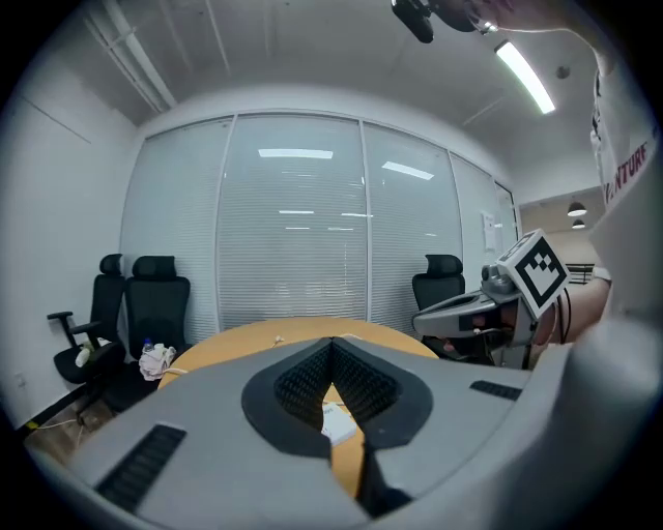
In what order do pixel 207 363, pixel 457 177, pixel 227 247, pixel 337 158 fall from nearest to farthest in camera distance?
pixel 207 363 → pixel 227 247 → pixel 337 158 → pixel 457 177

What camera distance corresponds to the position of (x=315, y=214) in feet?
3.333

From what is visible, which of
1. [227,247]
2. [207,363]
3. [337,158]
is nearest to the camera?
[207,363]

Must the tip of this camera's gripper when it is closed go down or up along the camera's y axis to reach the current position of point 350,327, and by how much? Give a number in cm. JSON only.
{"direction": "down", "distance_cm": 30.9}

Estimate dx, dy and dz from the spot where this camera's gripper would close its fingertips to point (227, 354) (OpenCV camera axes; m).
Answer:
(-0.402, 0.300, 0.370)

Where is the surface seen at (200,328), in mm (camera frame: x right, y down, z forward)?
(-916, 469, 859)

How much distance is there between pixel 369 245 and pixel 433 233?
644 millimetres

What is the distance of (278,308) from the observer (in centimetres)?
96.8

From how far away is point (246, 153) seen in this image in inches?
36.31

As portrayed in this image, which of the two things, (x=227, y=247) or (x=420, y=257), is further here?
(x=420, y=257)

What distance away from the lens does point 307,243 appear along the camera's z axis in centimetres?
100.5

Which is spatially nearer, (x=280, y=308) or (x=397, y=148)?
(x=280, y=308)

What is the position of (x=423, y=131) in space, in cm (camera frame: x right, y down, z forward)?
(97.6, -138.1, 122.0)

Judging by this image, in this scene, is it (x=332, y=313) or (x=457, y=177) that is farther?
(x=457, y=177)

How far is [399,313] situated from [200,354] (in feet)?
4.080

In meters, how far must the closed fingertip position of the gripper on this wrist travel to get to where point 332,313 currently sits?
0.967

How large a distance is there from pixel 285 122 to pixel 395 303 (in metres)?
1.678

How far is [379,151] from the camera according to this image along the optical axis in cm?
111.1

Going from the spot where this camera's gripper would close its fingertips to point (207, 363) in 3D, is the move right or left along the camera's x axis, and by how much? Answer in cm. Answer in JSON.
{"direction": "left", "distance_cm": 43.3}

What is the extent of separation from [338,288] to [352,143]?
114.0 centimetres

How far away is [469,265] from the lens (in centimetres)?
131.1

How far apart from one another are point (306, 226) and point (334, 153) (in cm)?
61.5

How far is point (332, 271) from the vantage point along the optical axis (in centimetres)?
103.5

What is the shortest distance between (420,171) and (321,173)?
912 millimetres

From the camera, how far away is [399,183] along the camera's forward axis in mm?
1140

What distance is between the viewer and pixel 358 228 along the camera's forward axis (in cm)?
107.1

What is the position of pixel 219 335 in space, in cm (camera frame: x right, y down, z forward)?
(-54.9, 36.4, 63.0)
